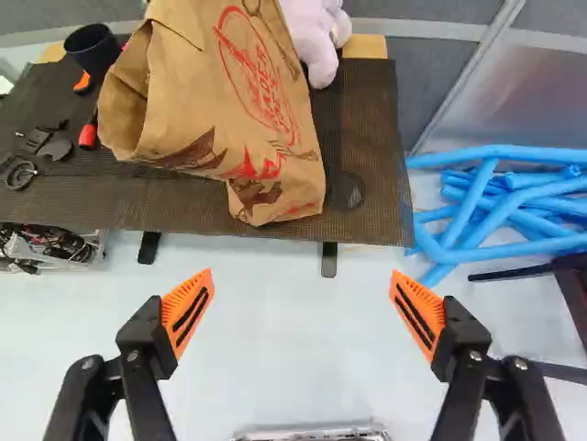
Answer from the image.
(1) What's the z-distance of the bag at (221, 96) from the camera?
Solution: 211 mm.
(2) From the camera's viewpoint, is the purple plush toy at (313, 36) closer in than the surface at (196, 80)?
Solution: No.
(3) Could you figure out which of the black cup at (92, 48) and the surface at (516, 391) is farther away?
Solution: The black cup at (92, 48).
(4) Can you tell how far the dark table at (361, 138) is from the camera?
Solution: 506 mm.
